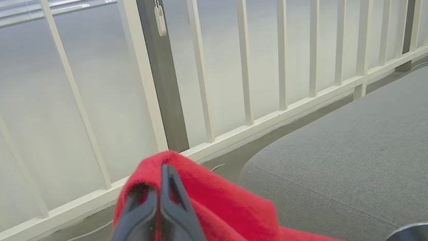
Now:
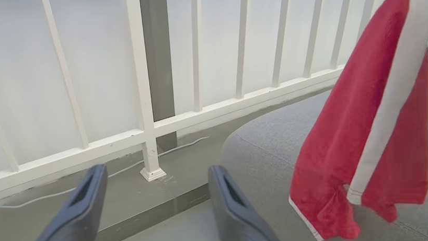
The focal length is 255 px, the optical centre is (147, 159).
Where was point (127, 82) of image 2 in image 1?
[141, 121]
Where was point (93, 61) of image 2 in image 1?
[108, 107]
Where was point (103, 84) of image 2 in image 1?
[119, 126]
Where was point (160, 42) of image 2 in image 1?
[168, 81]
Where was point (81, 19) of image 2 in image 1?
[95, 71]
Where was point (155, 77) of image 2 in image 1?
[167, 113]
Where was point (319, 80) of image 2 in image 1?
[327, 97]
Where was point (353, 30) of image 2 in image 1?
[353, 45]
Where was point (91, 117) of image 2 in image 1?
[110, 157]
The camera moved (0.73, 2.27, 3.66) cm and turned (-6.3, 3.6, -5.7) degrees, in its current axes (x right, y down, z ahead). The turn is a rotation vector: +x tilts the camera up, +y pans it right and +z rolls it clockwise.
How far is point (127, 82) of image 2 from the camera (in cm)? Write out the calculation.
Match in image 1: (141, 121)
Lens distortion: small
With the camera's turn undone = (141, 121) rotated by (6.3, -3.6, 5.7) degrees = (130, 90)
Parallax in y = 90 - 82 = 8 px, too small to triangulate
Depth ≈ 95.8 cm
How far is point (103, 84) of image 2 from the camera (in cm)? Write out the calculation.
Match in image 1: (119, 126)
Lens distortion: small
With the camera's turn undone = (119, 126) rotated by (6.3, -3.6, 5.7) degrees = (107, 93)
Parallax in y = 93 - 84 = 9 px, too small to triangulate
Depth ≈ 92.3 cm
